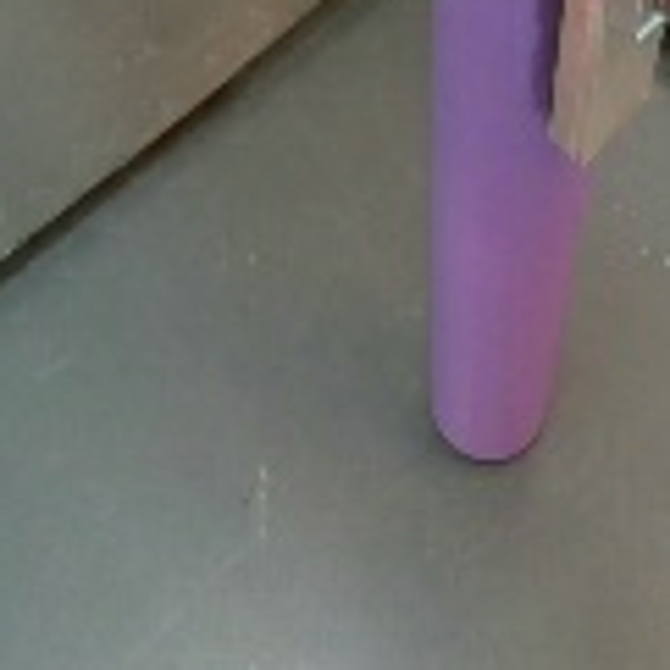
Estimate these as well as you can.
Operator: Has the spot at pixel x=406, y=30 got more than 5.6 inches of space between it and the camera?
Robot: yep
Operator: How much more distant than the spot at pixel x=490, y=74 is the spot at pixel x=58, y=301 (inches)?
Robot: about 4.6 inches
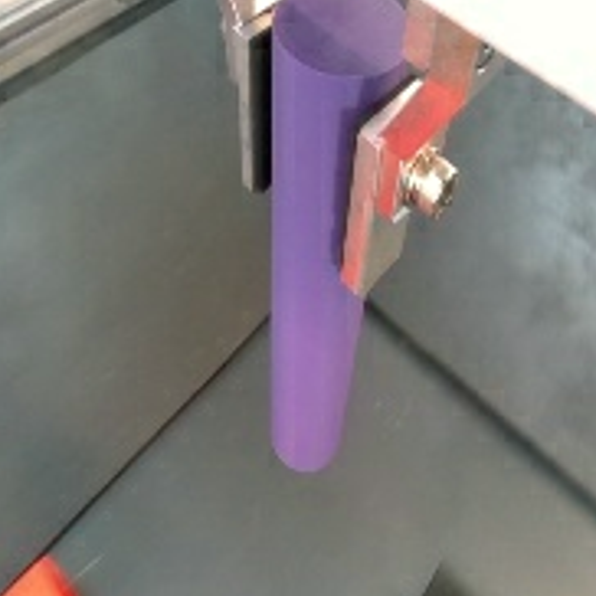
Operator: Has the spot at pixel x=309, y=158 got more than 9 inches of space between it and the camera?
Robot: nope
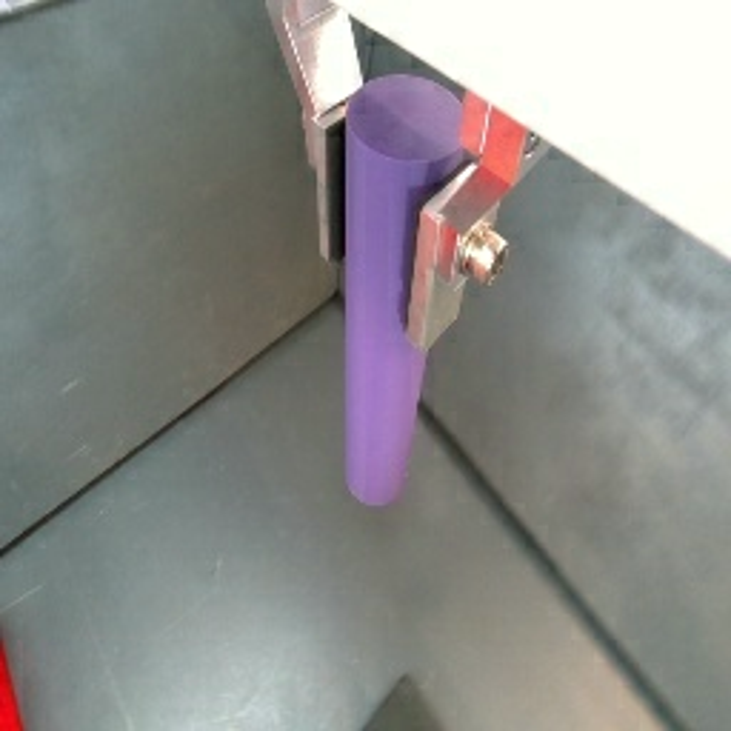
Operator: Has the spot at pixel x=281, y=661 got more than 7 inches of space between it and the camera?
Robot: yep
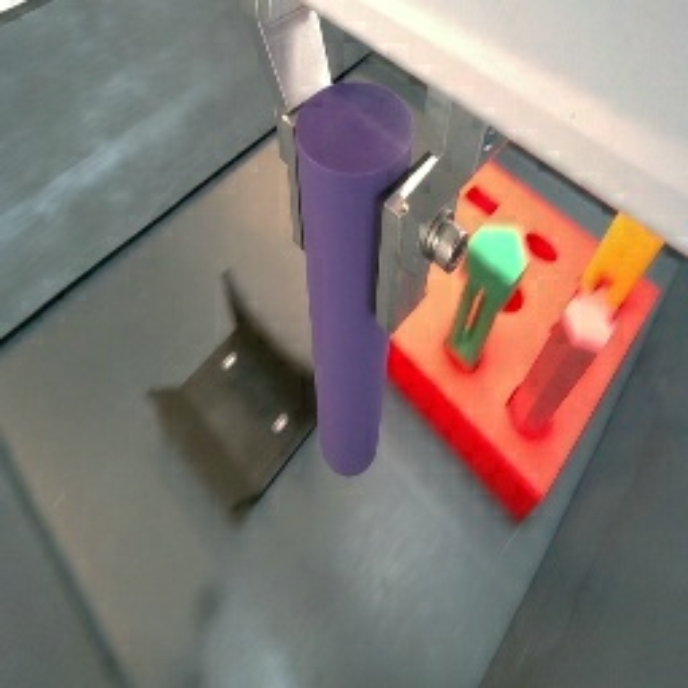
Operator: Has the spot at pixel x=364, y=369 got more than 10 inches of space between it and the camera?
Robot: nope
